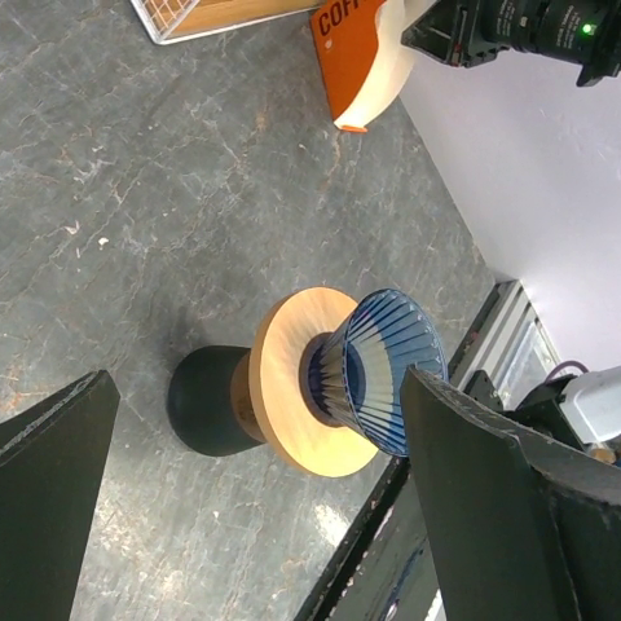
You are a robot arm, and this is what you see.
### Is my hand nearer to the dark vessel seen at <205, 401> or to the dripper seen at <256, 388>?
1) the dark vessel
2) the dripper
2

